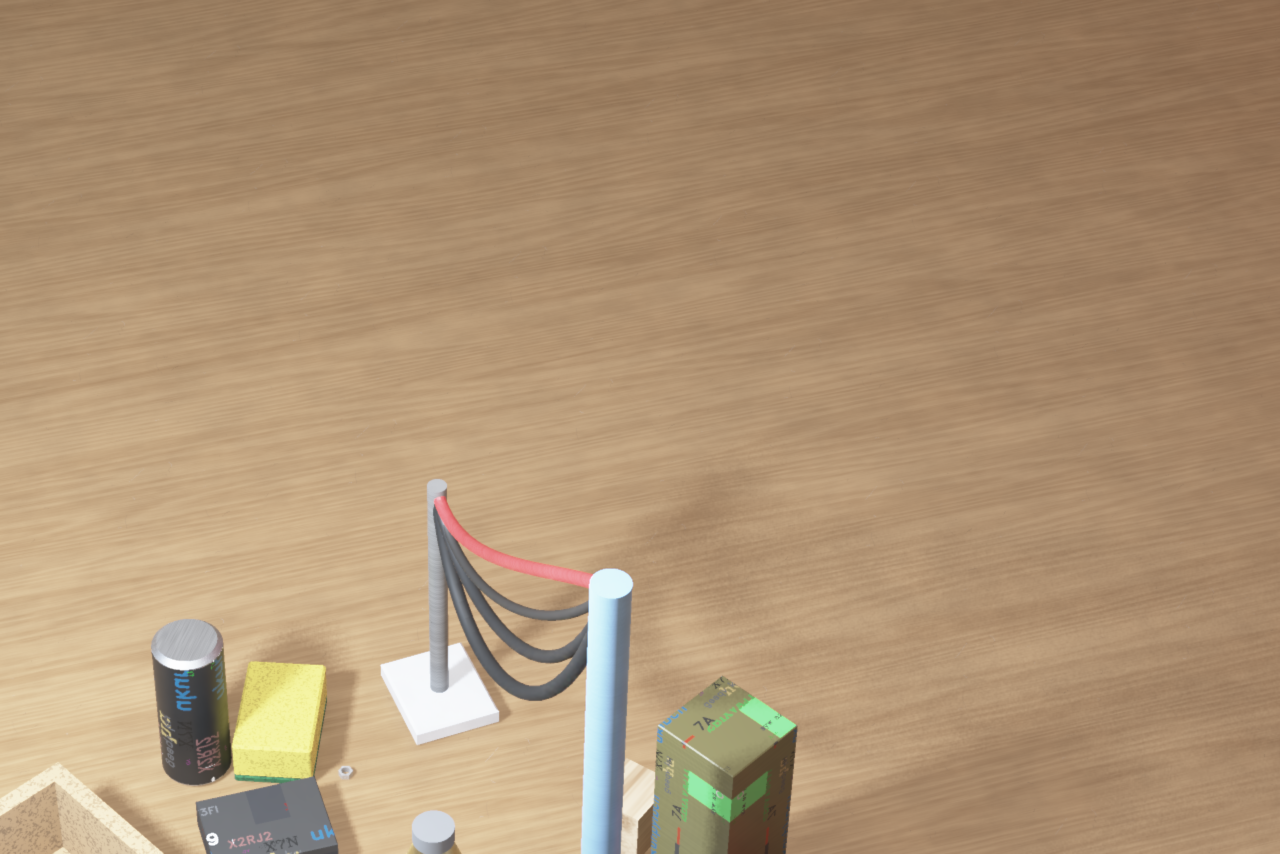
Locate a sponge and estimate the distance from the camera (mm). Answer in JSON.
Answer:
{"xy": [279, 722], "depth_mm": 2444}

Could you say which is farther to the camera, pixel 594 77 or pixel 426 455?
pixel 594 77

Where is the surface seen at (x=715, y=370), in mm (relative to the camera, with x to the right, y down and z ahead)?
(67, -50, 2836)

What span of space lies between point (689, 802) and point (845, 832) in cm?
20.8

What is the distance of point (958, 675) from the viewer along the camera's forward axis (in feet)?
8.401

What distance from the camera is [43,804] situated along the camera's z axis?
234.7cm

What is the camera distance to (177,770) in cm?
243.2

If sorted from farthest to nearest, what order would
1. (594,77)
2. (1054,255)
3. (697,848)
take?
(594,77), (1054,255), (697,848)

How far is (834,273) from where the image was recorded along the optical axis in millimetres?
2946

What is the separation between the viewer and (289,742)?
7.970ft

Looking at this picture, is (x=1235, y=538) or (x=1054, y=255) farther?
(x=1054, y=255)

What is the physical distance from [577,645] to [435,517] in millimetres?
290

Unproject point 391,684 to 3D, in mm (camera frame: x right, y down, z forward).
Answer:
(-195, 202, 2514)

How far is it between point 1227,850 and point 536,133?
105.1 centimetres

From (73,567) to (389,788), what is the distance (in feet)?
1.179

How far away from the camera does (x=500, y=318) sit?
2880 millimetres

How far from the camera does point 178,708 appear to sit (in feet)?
7.823

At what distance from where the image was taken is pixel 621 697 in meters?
2.089
